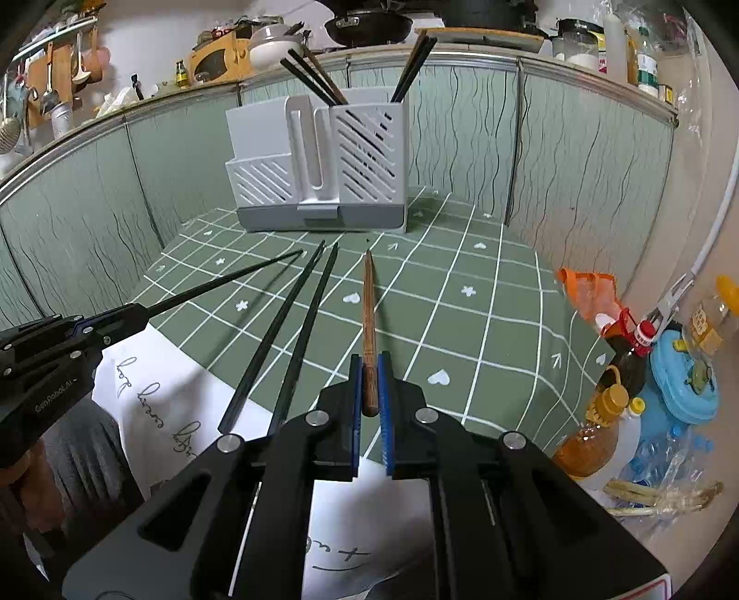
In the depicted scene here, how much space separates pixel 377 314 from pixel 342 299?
0.038 m

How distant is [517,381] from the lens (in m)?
0.182

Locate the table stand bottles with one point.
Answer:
(614, 369)

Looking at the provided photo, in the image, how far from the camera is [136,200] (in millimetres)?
580

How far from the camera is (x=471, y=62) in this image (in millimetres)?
462

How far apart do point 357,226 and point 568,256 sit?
0.622 meters

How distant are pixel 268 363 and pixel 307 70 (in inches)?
11.83

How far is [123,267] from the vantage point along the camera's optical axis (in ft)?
1.955

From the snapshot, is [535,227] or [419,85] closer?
[419,85]

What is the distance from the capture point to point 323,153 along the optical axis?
30.1 cm

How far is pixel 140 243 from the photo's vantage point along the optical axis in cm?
63.4

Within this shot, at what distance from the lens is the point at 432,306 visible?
248 mm

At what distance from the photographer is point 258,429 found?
166 millimetres

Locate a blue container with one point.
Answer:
(684,374)

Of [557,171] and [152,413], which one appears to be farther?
[557,171]

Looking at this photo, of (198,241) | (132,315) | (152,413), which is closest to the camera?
(132,315)

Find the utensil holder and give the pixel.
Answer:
[324, 166]

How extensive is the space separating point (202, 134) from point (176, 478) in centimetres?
100.4

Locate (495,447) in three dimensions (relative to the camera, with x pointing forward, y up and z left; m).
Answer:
(0.068, -0.045, -0.038)

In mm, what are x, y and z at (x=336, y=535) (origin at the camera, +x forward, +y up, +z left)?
(116, -135, 17)

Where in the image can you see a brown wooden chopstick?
(368,300)
